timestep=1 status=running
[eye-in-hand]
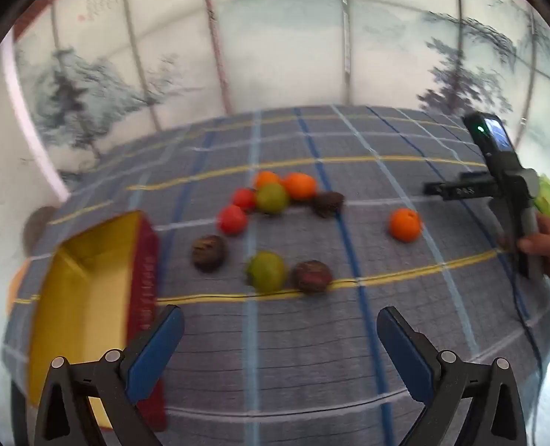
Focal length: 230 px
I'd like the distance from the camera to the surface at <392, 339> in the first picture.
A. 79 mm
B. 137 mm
A
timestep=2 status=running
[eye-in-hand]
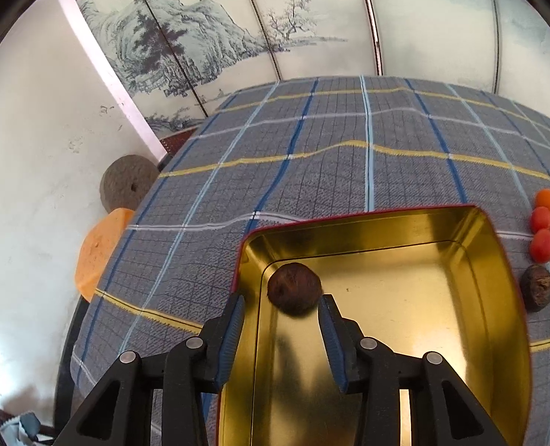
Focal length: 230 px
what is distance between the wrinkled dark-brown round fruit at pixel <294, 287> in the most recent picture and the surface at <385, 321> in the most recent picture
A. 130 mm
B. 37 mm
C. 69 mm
C
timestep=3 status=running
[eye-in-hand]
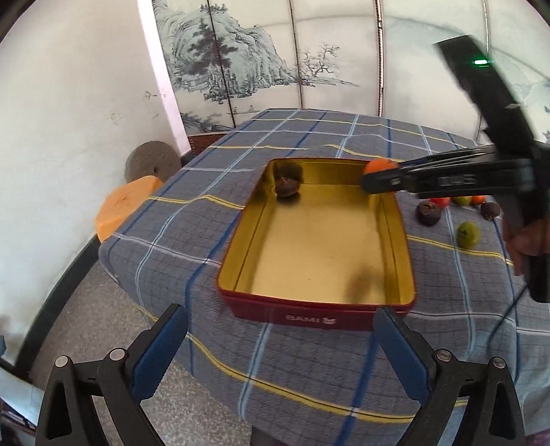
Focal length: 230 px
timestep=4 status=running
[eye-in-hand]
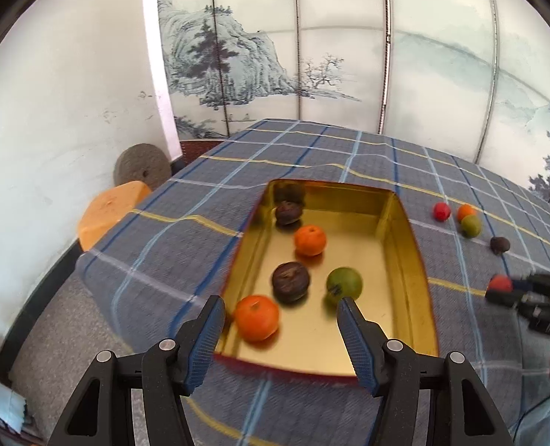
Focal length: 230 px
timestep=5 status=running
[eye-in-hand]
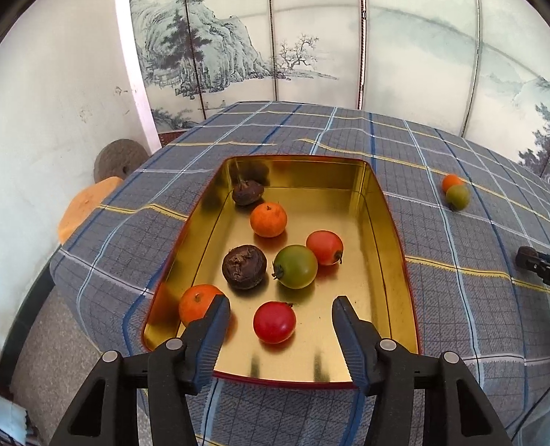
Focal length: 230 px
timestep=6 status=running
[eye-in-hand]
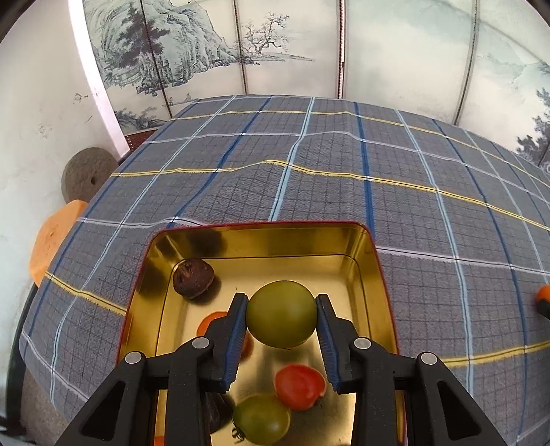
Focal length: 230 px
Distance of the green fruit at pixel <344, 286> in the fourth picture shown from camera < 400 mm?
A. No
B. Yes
B
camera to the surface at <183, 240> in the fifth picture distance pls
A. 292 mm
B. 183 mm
B
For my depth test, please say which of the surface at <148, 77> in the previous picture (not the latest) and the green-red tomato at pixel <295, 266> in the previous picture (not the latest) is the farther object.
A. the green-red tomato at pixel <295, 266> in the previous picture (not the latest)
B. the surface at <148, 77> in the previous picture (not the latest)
B
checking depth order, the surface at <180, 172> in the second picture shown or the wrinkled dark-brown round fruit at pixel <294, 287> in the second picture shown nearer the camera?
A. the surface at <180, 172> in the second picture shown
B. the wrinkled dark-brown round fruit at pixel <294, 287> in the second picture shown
B
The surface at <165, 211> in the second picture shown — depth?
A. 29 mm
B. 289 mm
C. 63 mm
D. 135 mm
B
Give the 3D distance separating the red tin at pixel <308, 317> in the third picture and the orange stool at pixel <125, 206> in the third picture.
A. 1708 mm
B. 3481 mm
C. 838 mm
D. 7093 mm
C
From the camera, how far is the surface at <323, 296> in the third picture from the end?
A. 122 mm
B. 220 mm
B
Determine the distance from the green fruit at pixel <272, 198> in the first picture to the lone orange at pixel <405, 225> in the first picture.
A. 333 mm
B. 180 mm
B
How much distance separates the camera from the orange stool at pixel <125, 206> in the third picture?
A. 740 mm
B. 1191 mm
A
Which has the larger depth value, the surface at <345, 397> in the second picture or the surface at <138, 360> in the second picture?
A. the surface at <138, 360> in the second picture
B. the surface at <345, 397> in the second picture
B
